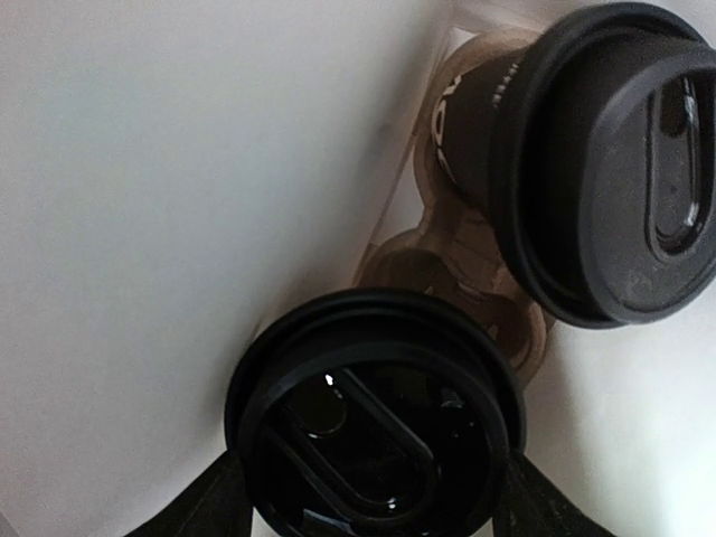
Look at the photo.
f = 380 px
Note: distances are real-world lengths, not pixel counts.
### Kindly provide the distance between point (487, 516) and point (228, 392).
7.8 cm

### Which is farther away in this picture, point (301, 502) or point (562, 507)?
Point (301, 502)

### If I'm looking through this camera, how far away is point (487, 516)?
8.3 cm

### camera to point (328, 459) distance pls
8.4 cm

### Would point (478, 517) be more than 3.7 cm from the camera in this shot?
Yes

### Compute the depth of point (459, 421) in camera coordinates.
8.4 cm

### Let me check the distance from point (459, 421) to point (328, 459).
3.3 cm

### What's the camera depth reading for point (228, 392)?
9.7 cm

